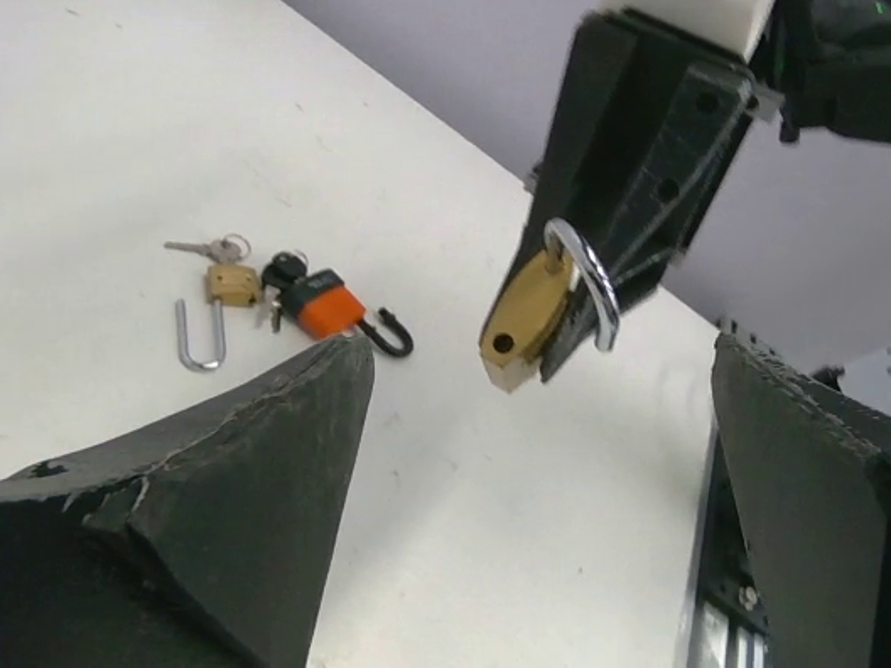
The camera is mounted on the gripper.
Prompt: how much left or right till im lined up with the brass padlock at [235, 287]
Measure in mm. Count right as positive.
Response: -196

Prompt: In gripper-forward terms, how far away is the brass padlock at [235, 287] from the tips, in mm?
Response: 178

